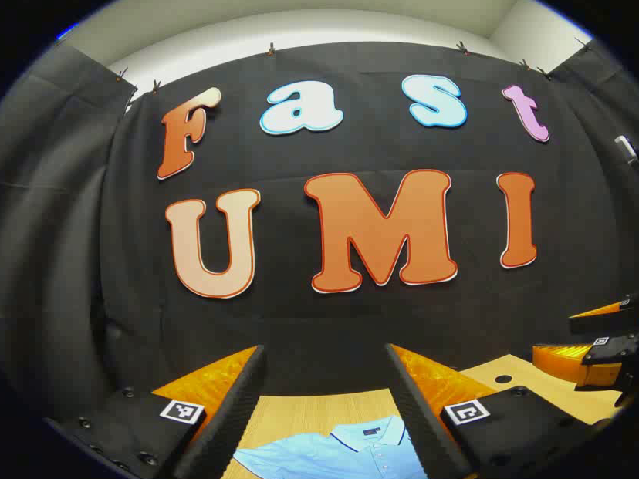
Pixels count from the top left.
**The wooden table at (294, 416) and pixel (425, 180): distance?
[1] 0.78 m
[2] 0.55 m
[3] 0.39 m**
[1] 0.78 m

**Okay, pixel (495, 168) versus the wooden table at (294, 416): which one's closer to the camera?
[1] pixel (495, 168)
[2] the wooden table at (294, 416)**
[2] the wooden table at (294, 416)

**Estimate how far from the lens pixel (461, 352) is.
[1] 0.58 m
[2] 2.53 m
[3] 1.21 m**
[1] 0.58 m

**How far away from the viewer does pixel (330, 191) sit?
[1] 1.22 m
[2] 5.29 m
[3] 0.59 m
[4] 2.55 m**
[3] 0.59 m

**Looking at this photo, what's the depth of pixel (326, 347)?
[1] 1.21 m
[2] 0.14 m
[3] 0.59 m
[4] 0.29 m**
[3] 0.59 m

